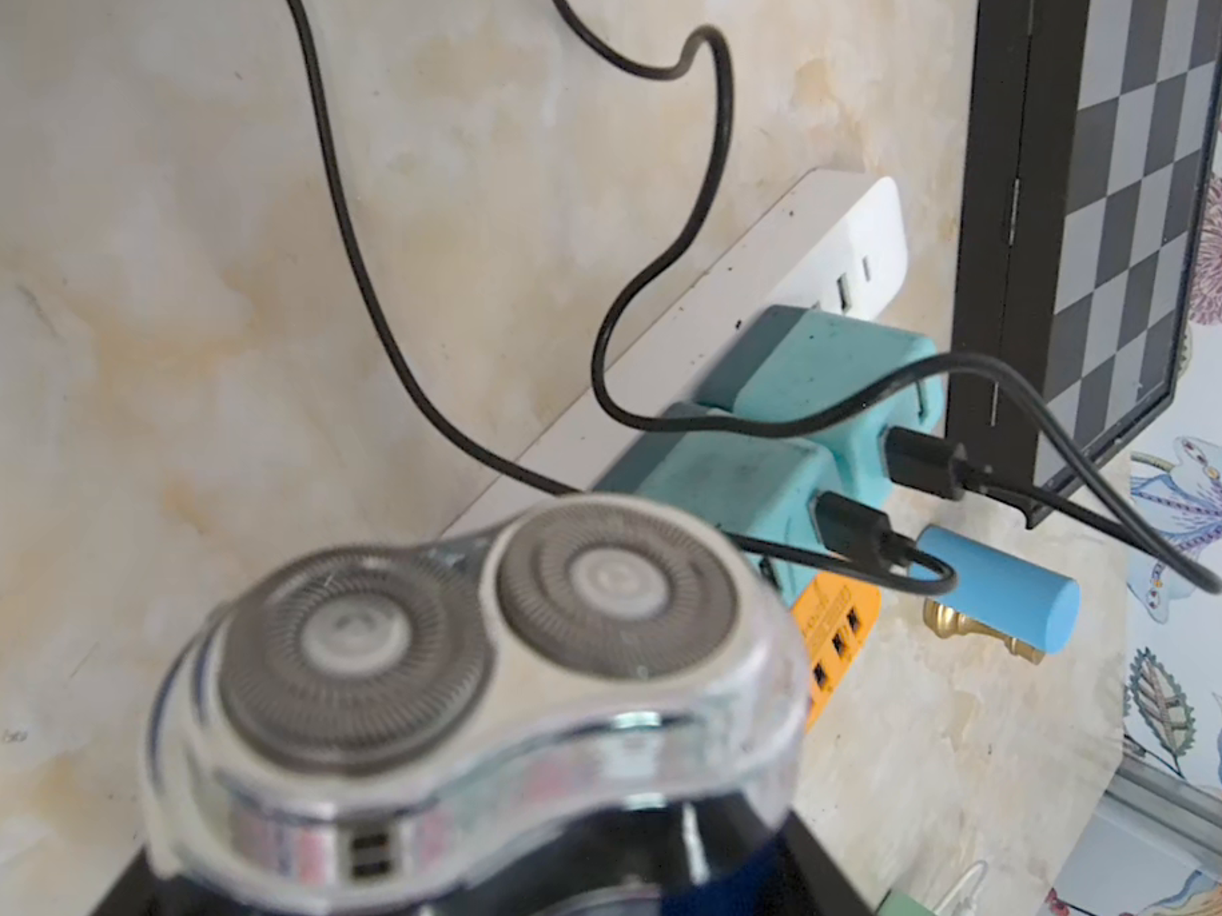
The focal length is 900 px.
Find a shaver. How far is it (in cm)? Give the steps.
Position in the image: (474, 741)
Opposite edges: (146, 833), (779, 833)
Size in pixels = 779 - 146 = 633 px
True size ≈ 4.7 cm
Distance = focal length * true size / size in pixels = 900 * 4.7 / 633 = 6.7 cm
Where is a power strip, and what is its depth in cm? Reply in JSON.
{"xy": [822, 251], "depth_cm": 25.8}
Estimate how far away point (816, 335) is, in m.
0.225
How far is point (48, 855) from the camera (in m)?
0.178
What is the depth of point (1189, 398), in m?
0.543
